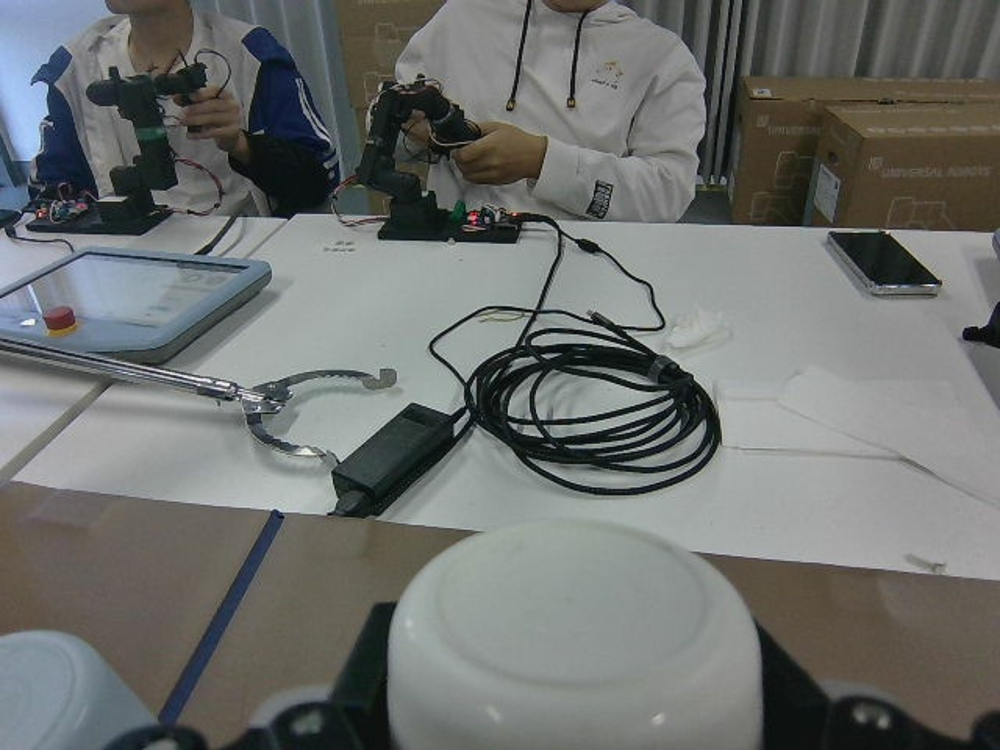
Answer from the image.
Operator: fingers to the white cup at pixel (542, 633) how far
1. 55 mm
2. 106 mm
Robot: 1.
